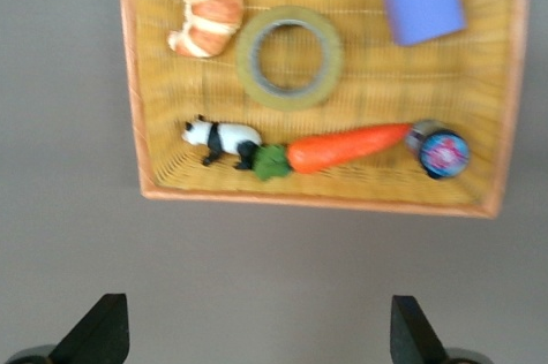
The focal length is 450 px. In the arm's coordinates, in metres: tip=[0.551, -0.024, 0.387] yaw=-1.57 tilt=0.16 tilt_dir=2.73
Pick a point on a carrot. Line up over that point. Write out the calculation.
Carrot: pixel (315, 153)
Where the gripper would land: (298, 132)
Offset right in the picture ≈ 0.020 m
Offset up in the picture ≈ -0.019 m
Picture right, in the arm's axes = (cos(yaw), sin(yaw)) = (cos(-1.57), sin(-1.57)) = (0.001, -1.000)
Picture up, in the arm's axes = (-sin(yaw), cos(yaw)) = (1.000, 0.001)
Move = offset right × picture right + offset up × picture up = 0.020 × (0.001, -1.000) + (-0.019) × (1.000, 0.001) = (-0.019, -0.020) m
Goal = tip + move = (0.551, -0.024) + (-0.019, -0.020) = (0.532, -0.044) m
Length of the move = √((-0.019)² + (-0.020)²) = 0.028 m
Lined up to begin with (within 0.02 m)? 0.028 ≥ 0.02, so no
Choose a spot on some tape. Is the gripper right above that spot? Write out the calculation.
Tape: pixel (275, 97)
Where the gripper would land: (298, 132)
Offset right in the picture ≈ -0.023 m
Offset up in the picture ≈ 0.048 m
Picture right, in the arm's axes = (cos(yaw), sin(yaw)) = (cos(-1.57), sin(-1.57)) = (0.001, -1.000)
Picture up, in the arm's axes = (-sin(yaw), cos(yaw)) = (1.000, 0.001)
Move = offset right × picture right + offset up × picture up = -0.023 × (0.001, -1.000) + 0.048 × (1.000, 0.001) = (0.048, 0.023) m
Goal = tip + move = (0.551, -0.024) + (0.048, 0.023) = (0.599, -0.001) m
Length of the move = √(0.048² + 0.023²) = 0.053 m
Lined up (within 0.02 m)? 0.053 ≥ 0.02, so no
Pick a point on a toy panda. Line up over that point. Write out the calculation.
Toy panda: pixel (239, 139)
Where the gripper would land: (298, 132)
Offset right in the picture ≈ -0.067 m
Offset up in the picture ≈ -0.003 m
Picture right, in the arm's axes = (cos(yaw), sin(yaw)) = (cos(-1.57), sin(-1.57)) = (0.001, -1.000)
Picture up, in the arm's axes = (-sin(yaw), cos(yaw)) = (1.000, 0.001)
Move = offset right × picture right + offset up × picture up = -0.067 × (0.001, -1.000) + (-0.003) × (1.000, 0.001) = (-0.003, 0.067) m
Goal = tip + move = (0.551, -0.024) + (-0.003, 0.067) = (0.548, 0.043) m
Length of the move = √((-0.003)² + 0.067²) = 0.067 m
Lined up to begin with (within 0.02 m)? 0.067 ≥ 0.02, so no
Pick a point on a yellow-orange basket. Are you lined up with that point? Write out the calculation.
Yellow-orange basket: pixel (459, 78)
Where the gripper would land: (298, 132)
Offset right in the picture ≈ 0.183 m
Offset up in the picture ≈ 0.063 m
Picture right, in the arm's axes = (cos(yaw), sin(yaw)) = (cos(-1.57), sin(-1.57)) = (0.001, -1.000)
Picture up, in the arm's axes = (-sin(yaw), cos(yaw)) = (1.000, 0.001)
Move = offset right × picture right + offset up × picture up = 0.183 × (0.001, -1.000) + 0.063 × (1.000, 0.001) = (0.063, -0.183) m
Goal = tip + move = (0.551, -0.024) + (0.063, -0.183) = (0.614, -0.207) m
Length of the move = √(0.063² + (-0.183)²) = 0.194 m
Lined up (within 0.02 m)? 0.194 ≥ 0.02, so no
